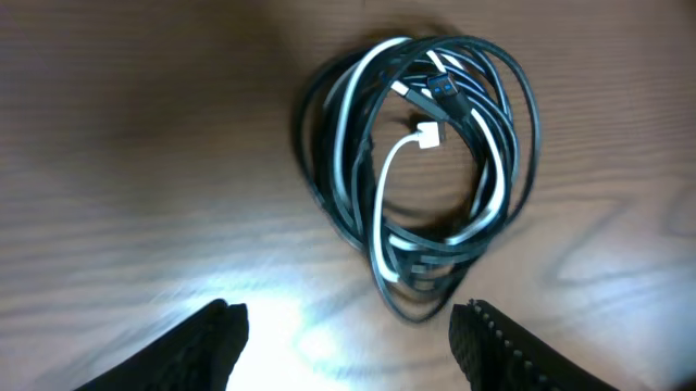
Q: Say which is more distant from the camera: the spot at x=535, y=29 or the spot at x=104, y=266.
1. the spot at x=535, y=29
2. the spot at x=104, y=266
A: 1
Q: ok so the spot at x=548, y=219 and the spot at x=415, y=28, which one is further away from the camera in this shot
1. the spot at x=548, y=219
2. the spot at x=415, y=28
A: 1
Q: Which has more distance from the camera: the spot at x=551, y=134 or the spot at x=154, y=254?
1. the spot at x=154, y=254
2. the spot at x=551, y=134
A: 2
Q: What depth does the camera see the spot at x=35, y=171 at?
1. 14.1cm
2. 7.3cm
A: 1
